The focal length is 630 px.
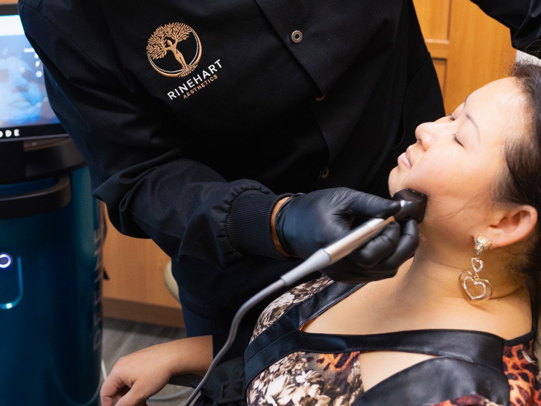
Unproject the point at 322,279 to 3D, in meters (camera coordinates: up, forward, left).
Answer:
(-0.14, 1.15, -0.10)

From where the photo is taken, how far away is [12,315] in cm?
147

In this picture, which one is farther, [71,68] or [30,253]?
[30,253]

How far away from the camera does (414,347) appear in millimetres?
857

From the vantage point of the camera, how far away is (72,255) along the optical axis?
5.09 feet

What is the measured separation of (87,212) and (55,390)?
449 mm

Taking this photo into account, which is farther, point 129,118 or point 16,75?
point 16,75

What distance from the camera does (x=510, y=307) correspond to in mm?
924

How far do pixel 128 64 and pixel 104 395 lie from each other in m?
0.60

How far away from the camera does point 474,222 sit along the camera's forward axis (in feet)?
2.91

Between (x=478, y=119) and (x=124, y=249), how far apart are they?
1726mm

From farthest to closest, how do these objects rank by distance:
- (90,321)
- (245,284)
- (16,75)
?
(90,321), (16,75), (245,284)

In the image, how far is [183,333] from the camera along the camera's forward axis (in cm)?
245

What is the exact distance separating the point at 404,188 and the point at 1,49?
948 millimetres

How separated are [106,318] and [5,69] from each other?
53.7 inches

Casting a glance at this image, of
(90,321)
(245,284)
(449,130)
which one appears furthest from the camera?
(90,321)

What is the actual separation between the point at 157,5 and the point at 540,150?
2.03ft

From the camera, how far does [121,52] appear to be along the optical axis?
1.02m

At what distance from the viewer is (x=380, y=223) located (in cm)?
74

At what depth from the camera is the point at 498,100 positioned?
88 cm

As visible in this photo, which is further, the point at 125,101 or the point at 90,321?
the point at 90,321

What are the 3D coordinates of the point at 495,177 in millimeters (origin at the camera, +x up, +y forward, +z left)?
(35, 856, -308)

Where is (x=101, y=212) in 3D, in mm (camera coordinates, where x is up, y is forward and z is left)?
(-25, 1684, 443)
